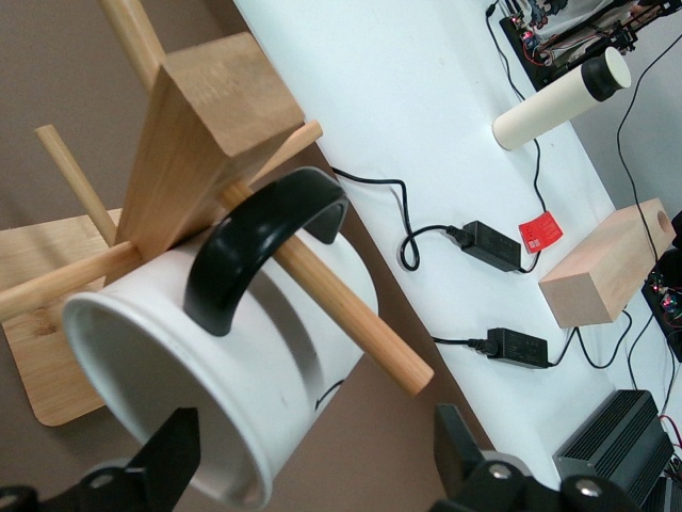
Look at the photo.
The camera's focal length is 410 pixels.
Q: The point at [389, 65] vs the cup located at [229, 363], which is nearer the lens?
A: The cup located at [229, 363]
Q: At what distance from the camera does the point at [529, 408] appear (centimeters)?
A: Roughly 65 centimetres
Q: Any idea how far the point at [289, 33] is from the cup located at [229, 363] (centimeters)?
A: Roughly 57 centimetres
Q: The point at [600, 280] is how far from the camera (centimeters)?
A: Roughly 68 centimetres
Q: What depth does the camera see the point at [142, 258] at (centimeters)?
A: Roughly 18 centimetres
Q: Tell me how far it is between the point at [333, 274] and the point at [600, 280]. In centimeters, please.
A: Roughly 72 centimetres
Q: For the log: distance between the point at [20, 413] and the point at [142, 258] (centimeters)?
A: Roughly 24 centimetres
